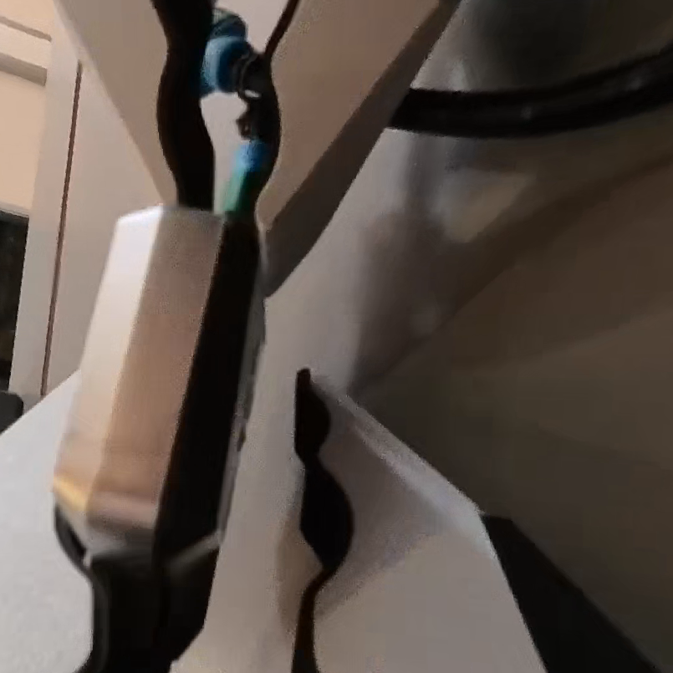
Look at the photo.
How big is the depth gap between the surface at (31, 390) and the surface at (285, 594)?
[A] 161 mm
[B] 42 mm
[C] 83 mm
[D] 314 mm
[D] 314 mm
